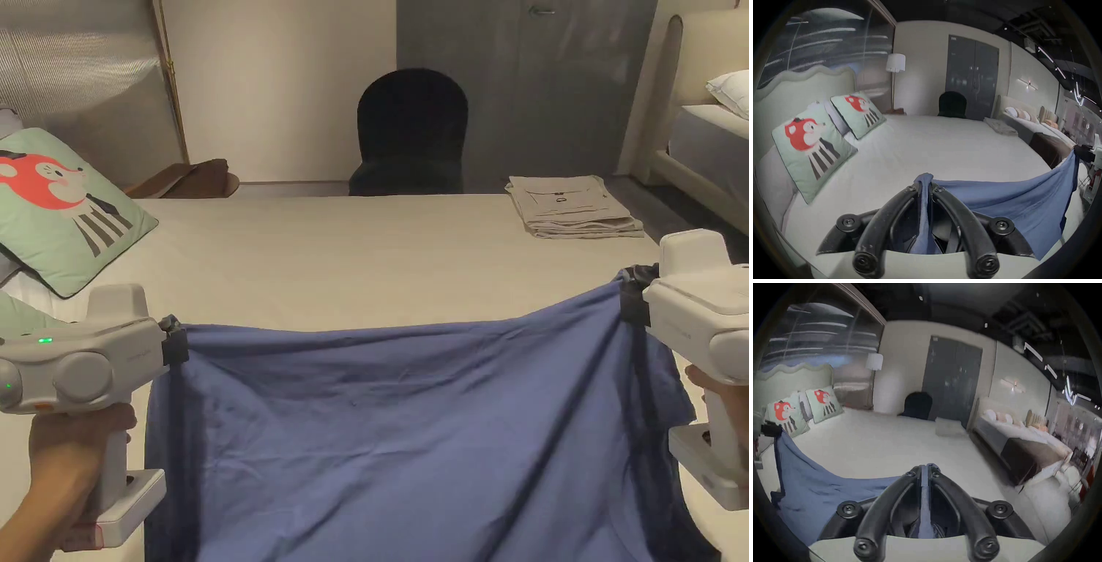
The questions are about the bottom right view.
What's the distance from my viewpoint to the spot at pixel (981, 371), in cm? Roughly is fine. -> 233 cm
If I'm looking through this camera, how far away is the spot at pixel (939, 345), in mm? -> 2143 mm
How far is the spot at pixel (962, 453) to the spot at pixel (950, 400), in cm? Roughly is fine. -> 214 cm
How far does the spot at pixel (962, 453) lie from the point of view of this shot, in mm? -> 688 mm
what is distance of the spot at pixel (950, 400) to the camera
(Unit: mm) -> 2628 mm
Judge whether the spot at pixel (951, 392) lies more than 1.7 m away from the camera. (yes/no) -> yes
